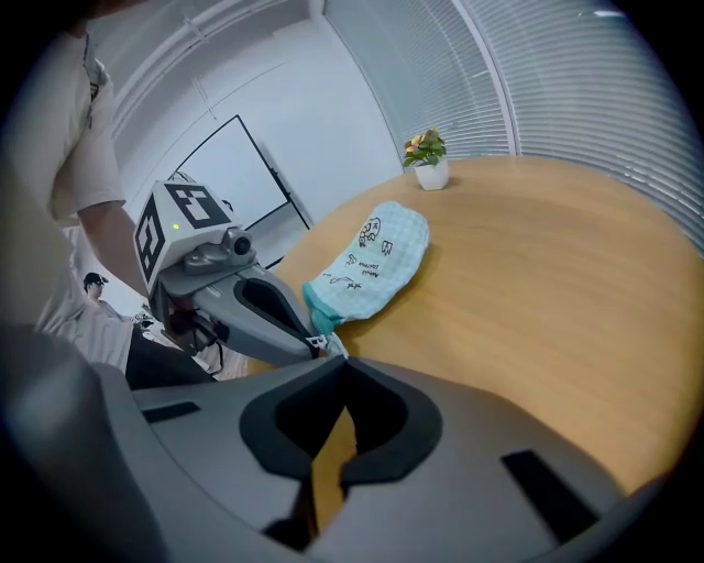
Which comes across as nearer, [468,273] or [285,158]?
[468,273]

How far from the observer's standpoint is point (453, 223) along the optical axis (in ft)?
0.783

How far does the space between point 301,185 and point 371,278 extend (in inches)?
65.65

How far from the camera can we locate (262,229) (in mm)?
1507

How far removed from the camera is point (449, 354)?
0.115m

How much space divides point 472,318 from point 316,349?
0.137 metres

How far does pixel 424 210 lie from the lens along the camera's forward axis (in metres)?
0.315

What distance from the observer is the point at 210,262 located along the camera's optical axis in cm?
10.5

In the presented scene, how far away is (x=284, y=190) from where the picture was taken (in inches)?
51.23

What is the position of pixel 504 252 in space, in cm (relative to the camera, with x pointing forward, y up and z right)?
(15.6, 3.1, 18.1)

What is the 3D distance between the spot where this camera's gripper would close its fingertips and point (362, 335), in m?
0.061

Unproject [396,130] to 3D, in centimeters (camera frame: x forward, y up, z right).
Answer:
(110.7, 125.6, 37.8)

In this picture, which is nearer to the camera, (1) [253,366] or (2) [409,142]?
(1) [253,366]

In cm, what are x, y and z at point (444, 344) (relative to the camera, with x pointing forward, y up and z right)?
(12.3, -5.5, 7.7)

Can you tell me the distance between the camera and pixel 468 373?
0.324ft

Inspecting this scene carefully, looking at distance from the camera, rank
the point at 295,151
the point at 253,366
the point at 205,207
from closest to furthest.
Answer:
the point at 205,207 < the point at 253,366 < the point at 295,151

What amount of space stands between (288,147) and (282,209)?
23.62 inches

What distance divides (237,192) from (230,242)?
161.6 centimetres

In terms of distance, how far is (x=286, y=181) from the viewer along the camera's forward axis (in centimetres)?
143.6

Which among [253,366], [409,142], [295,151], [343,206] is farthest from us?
[295,151]

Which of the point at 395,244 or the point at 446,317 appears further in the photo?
the point at 395,244

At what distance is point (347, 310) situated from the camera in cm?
17.2

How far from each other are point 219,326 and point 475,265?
24.8 centimetres

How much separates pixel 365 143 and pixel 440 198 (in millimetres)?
1489

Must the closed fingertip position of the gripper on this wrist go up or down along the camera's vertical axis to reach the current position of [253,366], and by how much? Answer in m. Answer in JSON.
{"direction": "down", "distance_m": 0.066}

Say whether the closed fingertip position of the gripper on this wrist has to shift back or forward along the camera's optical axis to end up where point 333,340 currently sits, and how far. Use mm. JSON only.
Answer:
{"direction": "forward", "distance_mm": 40}

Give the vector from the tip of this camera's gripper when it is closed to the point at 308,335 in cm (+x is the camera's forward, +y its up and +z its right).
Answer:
(3.0, 0.4, -3.0)
